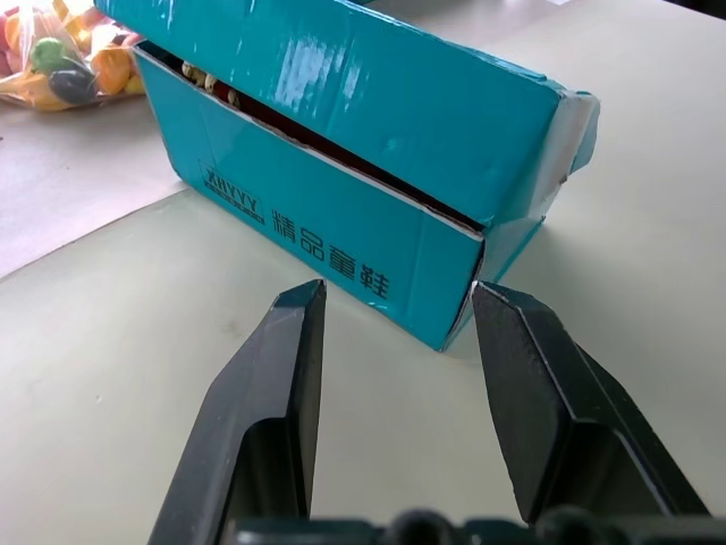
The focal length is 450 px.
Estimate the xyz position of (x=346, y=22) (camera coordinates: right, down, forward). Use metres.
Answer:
(-0.005, -0.083, 0.146)

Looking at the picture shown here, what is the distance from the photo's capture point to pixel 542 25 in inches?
18.10

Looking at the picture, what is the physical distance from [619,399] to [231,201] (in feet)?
0.727

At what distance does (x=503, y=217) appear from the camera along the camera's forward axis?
0.146 meters

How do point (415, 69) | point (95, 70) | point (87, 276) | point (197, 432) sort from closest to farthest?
point (197, 432)
point (415, 69)
point (87, 276)
point (95, 70)

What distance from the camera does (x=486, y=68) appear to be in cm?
12.9

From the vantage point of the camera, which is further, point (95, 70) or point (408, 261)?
point (95, 70)

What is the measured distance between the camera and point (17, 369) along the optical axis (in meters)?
0.205

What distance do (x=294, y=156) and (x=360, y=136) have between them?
1.49 inches

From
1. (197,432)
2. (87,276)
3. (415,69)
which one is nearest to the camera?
(197,432)

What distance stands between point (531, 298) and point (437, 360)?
117 mm

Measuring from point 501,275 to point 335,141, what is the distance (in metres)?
0.124

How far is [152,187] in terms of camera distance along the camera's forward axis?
276 millimetres

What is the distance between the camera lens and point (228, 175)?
0.754 feet

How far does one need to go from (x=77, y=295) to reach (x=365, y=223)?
161 millimetres

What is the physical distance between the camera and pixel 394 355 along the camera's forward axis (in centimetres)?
20.9

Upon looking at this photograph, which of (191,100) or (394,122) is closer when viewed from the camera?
(394,122)

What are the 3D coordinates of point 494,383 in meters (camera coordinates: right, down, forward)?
(0.026, 0.022, 0.090)

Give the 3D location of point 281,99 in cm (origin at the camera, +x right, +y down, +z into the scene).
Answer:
(-3.1, -6.7, 17.0)

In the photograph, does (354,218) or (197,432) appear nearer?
(197,432)

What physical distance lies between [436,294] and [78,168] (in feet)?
0.819

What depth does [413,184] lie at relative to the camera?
152mm

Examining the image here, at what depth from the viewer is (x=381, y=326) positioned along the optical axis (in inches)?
8.66
